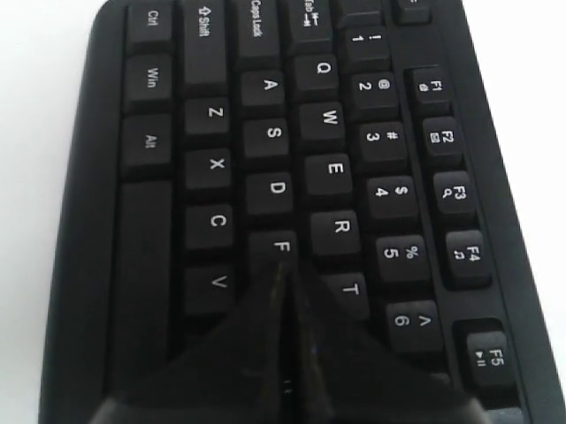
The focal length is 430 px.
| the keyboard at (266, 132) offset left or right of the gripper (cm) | left by 0.6 |
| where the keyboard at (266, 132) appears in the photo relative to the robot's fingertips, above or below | above |
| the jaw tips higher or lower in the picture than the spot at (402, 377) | higher |
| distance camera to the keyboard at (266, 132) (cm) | 14.4 |
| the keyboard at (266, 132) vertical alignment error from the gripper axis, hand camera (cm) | up by 4.2 |
